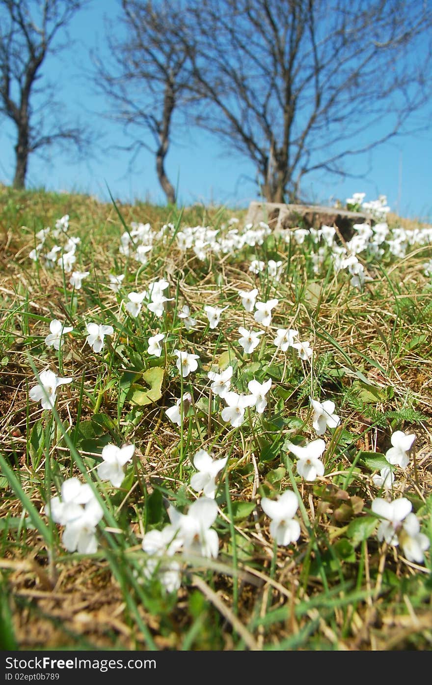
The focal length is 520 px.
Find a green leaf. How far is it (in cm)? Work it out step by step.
Location: (36, 440)
Opposite edges: (34, 459), (38, 421)
Apparent size = sqrt((38 - 34)**2 + (459 - 421)**2) = 38 px
True size ~ 2.2 cm
Depth = focal length * true size / apparent size = 520 * 2.2 / 38 = 30.1 cm
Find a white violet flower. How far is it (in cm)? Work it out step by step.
Location: (198, 527)
Opposite edges: (191, 504), (207, 557)
Apparent size = sqrt((207 - 191)**2 + (557 - 504)**2) = 55 px
True size ~ 2.3 cm
Depth = focal length * true size / apparent size = 520 * 2.3 / 55 = 21.7 cm
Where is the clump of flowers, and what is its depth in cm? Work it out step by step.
Location: (76, 516)
Opposite edges: (69, 479), (85, 553)
Apparent size = sqrt((85 - 69)**2 + (553 - 479)**2) = 76 px
True size ~ 3.2 cm
Depth = focal length * true size / apparent size = 520 * 3.2 / 76 = 21.9 cm
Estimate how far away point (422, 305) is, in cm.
43.1
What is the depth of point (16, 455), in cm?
31.5
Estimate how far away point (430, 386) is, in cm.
36.4
